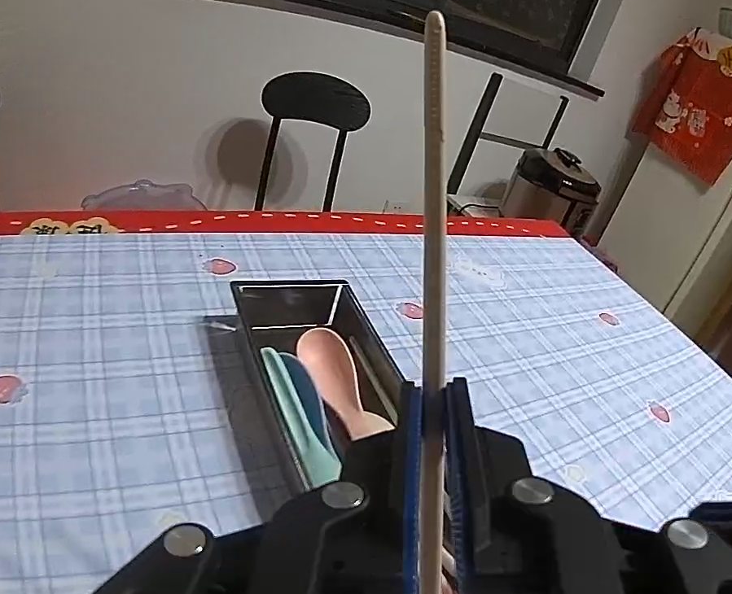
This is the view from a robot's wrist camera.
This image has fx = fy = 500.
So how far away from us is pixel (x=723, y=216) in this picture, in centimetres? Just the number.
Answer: 144.2
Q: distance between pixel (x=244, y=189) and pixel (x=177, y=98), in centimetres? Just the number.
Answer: 32.5
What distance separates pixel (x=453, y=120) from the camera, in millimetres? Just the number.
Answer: 1450
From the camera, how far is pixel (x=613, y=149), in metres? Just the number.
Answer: 1.839
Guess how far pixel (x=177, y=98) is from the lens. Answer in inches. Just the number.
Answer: 41.8
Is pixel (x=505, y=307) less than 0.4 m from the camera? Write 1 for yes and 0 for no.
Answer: 0
